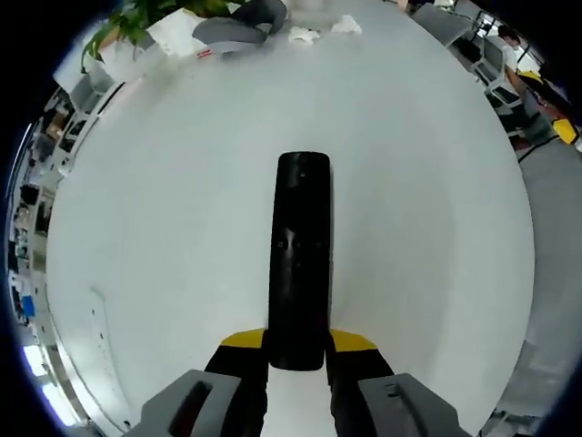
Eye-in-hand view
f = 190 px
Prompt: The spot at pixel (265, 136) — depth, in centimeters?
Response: 14.9 cm

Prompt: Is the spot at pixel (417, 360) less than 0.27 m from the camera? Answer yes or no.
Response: yes

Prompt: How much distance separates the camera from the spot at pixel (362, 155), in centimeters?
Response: 14.3 cm

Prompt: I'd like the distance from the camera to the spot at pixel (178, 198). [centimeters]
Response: 14.4 cm

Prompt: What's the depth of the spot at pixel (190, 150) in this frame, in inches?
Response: 6.0 in

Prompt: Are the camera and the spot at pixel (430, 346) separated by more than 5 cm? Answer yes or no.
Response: yes

